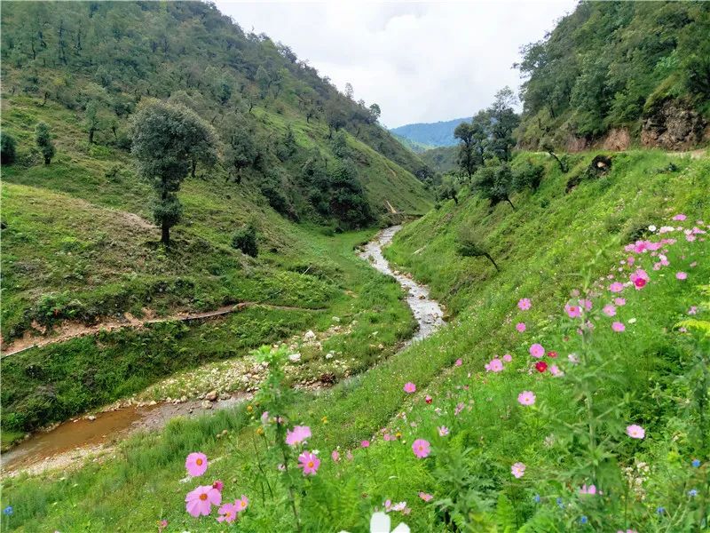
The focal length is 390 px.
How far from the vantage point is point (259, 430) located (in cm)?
299

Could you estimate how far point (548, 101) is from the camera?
54.5 m

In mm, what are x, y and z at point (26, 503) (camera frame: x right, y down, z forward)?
(-8719, 6271, 10375)

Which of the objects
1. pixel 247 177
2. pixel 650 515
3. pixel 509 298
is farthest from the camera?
pixel 247 177

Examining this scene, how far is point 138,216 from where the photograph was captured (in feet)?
107

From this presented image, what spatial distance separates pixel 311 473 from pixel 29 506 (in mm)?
12146

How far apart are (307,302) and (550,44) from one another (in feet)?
200

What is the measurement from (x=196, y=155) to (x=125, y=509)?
2325 cm

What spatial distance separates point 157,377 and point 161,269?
27.8 feet

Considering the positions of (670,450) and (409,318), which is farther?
(409,318)

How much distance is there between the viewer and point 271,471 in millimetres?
3262

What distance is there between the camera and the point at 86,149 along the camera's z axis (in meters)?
42.8

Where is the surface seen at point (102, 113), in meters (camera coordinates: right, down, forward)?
(-33.33, -20.21, 51.66)

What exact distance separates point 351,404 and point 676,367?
9.63m

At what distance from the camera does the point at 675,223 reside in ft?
29.7

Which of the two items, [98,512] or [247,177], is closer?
[98,512]

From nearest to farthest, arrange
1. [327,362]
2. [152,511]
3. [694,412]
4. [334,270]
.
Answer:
[694,412], [152,511], [327,362], [334,270]

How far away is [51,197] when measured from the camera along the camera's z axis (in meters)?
29.2

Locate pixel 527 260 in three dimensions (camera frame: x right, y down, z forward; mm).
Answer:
(9395, -314, 21297)

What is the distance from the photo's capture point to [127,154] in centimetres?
4553

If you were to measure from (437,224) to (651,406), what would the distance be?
44.7 metres

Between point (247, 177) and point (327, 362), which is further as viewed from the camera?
point (247, 177)

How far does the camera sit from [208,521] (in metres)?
6.38
